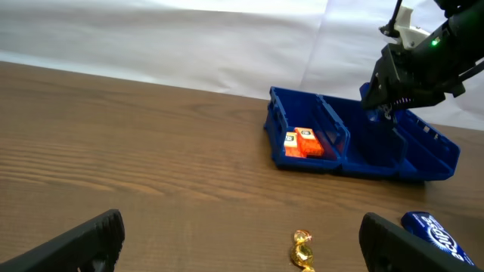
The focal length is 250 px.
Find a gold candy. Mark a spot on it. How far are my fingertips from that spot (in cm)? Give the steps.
Where the fingertips would meet: at (237, 227), depth ≈ 9.6 cm
Gold candy: at (304, 249), depth ≈ 26.6 cm
Ahead = object depth - fingertip depth = 26.6 - 9.6 = 17.0 cm
Right of the fingertips ≈ 7.4 cm
Down from the fingertips ≈ 8.7 cm
Straight-line distance = √(ahead² + right² + down²) = √(17.0² + 7.4² + 8.7²) = 20.5 cm
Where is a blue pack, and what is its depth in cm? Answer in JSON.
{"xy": [431, 230], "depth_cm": 30.4}
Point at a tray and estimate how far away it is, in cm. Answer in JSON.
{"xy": [423, 162], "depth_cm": 44.1}
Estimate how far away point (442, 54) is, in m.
0.28
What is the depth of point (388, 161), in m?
0.40
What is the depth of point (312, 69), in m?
0.58
